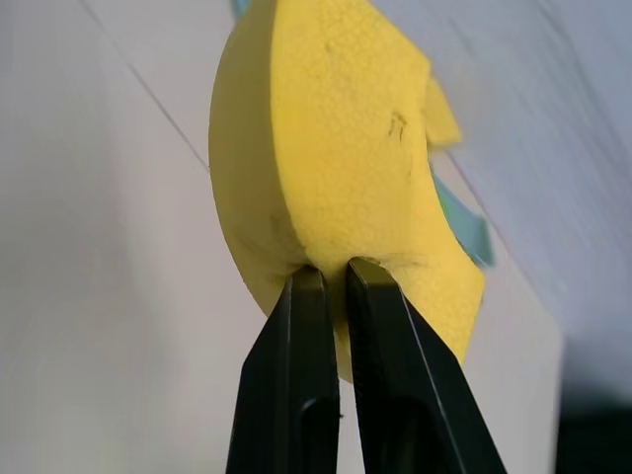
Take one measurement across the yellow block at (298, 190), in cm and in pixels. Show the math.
Actual size ≈ 6.6 cm
Edge pixels: (216, 204), (429, 168)
Size in pixels = sqrt((429 - 216)^2 + (204 - 168)^2) = 216 px
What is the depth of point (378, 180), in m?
0.100
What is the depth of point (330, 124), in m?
0.090
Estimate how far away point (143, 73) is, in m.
0.299
